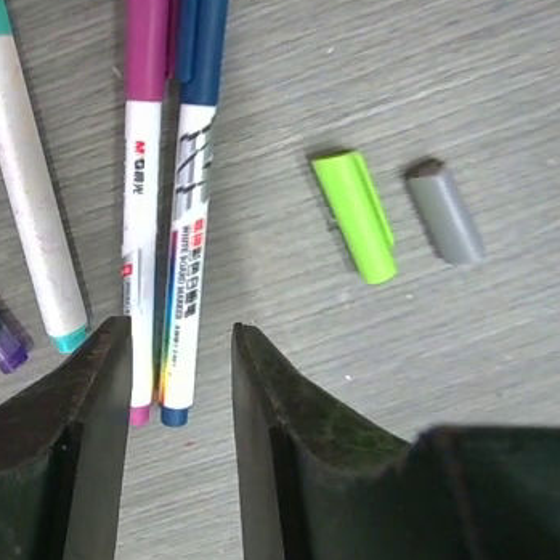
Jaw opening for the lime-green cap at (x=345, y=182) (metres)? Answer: 0.013
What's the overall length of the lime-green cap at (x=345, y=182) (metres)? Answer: 0.040
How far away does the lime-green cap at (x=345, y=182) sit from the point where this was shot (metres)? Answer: 0.178
